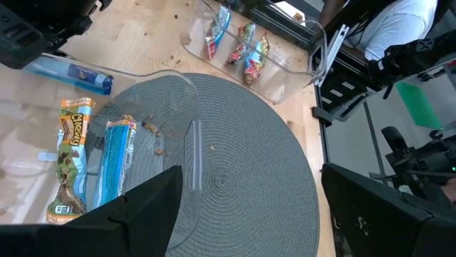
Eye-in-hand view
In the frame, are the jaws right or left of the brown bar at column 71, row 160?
Right
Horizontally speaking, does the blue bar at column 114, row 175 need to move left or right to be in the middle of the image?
Right
